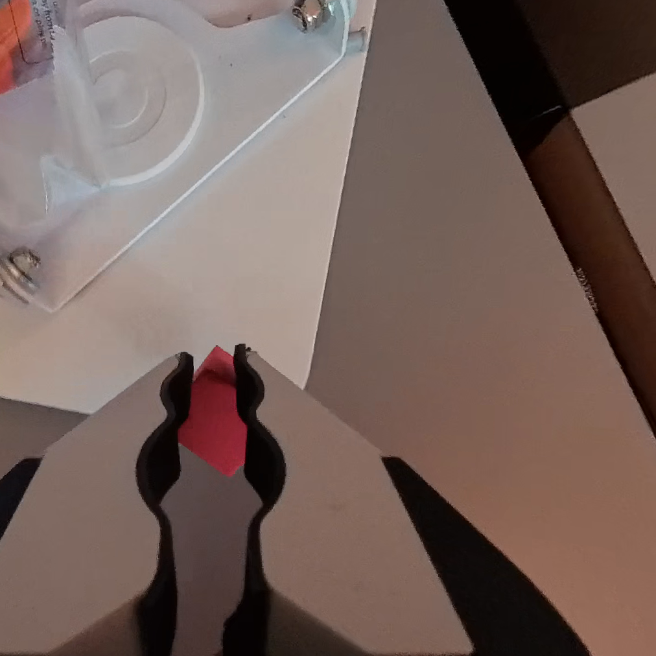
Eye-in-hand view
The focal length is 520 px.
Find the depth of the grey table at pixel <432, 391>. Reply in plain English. About 7.5in.
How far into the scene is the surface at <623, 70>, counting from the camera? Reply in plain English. 8.6in, roughly.
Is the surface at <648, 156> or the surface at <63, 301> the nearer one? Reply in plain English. The surface at <63, 301> is closer.
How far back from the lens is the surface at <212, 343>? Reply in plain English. Roughly 7.3in.
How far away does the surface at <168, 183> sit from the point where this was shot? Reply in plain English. Roughly 7.6in.
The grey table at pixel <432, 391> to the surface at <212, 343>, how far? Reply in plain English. roughly 3.1in
